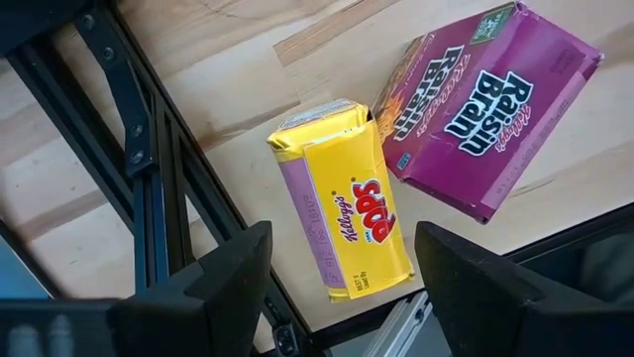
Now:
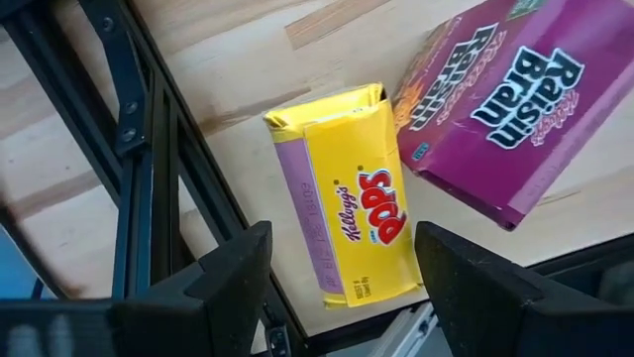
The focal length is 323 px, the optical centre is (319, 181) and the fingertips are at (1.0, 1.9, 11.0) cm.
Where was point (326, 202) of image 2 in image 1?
[326, 210]
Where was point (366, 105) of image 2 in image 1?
[355, 126]
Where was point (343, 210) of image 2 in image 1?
[341, 216]
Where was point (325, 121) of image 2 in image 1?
[321, 142]
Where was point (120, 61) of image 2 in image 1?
[122, 88]
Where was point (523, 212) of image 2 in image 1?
[494, 208]
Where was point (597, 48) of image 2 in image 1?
[543, 68]
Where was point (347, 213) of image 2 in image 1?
[344, 219]
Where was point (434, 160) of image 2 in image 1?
[416, 168]
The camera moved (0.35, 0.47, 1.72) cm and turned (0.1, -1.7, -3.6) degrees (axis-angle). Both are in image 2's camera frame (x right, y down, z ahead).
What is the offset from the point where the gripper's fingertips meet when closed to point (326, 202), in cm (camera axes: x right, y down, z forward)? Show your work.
Match in image 1: (326, 210)
Lens distortion: small
Corrected for the turn = (326, 210) rotated by (-0.1, 1.7, 3.6) degrees = (334, 211)
Parallax in y = 211 - 202 = 9 px, too small to triangulate
Depth by eye ≈ 10.8 cm
Right of the camera = (x - centre x) · depth / focal length = (326 - 319) · 10.8 / 323 = 0.2 cm
Down from the camera = (y - centre y) · depth / focal length = (202 - 181) · 10.8 / 323 = 0.7 cm
Offset = (right, down, depth) - fingertips = (0.2, 0.7, 10.8) - (1.0, 1.9, 11.0) = (-0.8, -1.2, -0.2) cm
Would the fingertips close on that exact spot? maybe
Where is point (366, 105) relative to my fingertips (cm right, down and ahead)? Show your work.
Match in image 1: (355, 126)
Lens distortion: small
Corrected for the turn = (355, 126) rotated by (-0.1, 1.7, 3.6) degrees = (368, 129)
Parallax in y = 129 - 105 = 24 px
Pixels from centre = 129 - 181 = -52 px
Depth = (focal length · move down - pixels from centre · move ahead) / parallax = (323 · 0.47 - (-52) · 1.72) / 24 = (151.81 - (-89.44)) / 24 = 241.25 / 24 = 10.1 cm
Right of the camera = (x - centre x) · depth / focal length = (366 - 319) · 10.1 / 323 = 1.5 cm
Down from the camera = (y - centre y) · depth / focal length = (105 - 181) · 10.1 / 323 = -2.4 cm
Offset = (right, down, depth) - fingertips = (1.5, -2.4, 10.1) - (1.0, 1.9, 11.0) = (0.5, -4.3, -0.9) cm
Would the fingertips close on that exact spot? no
